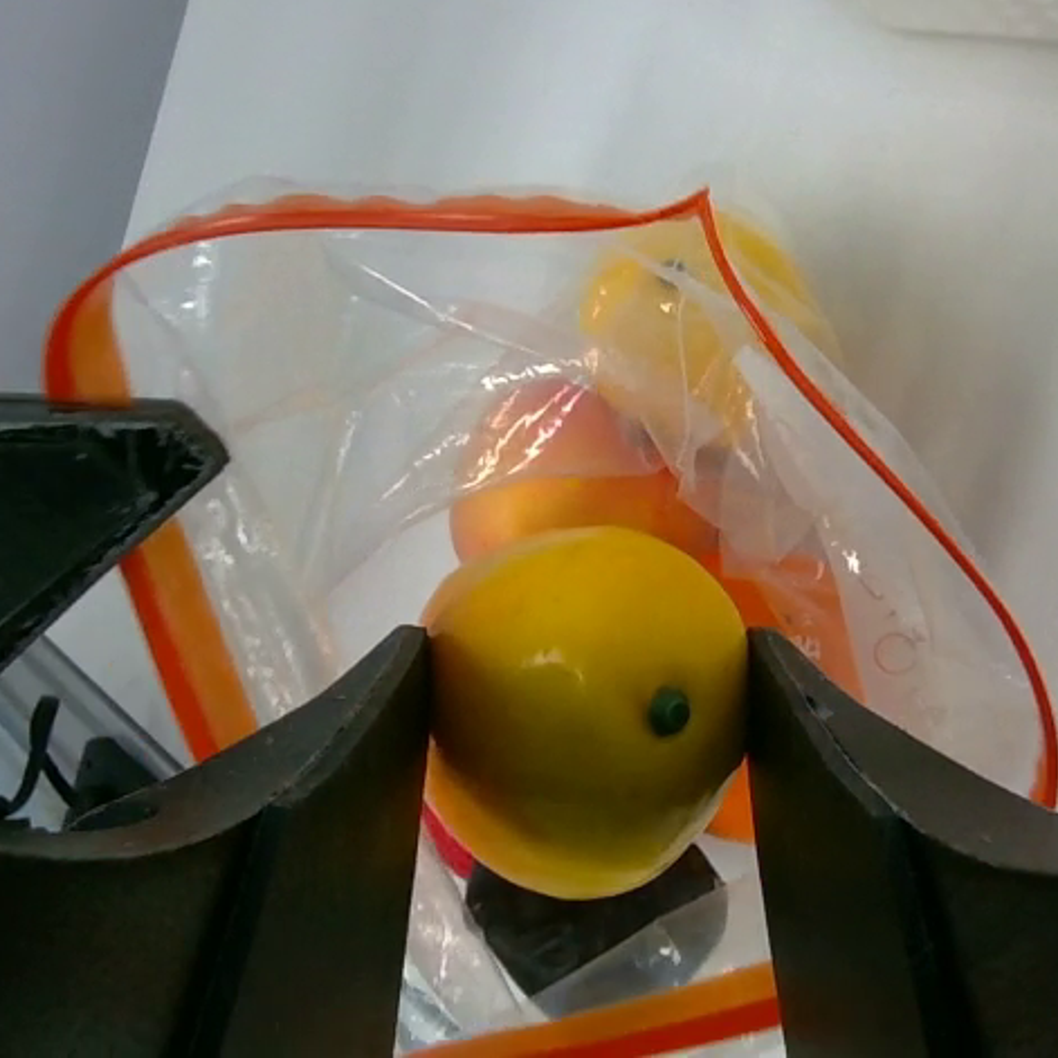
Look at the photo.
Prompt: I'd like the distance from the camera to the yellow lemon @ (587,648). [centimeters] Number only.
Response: 12.3

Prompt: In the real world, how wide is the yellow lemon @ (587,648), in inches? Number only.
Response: 1.8

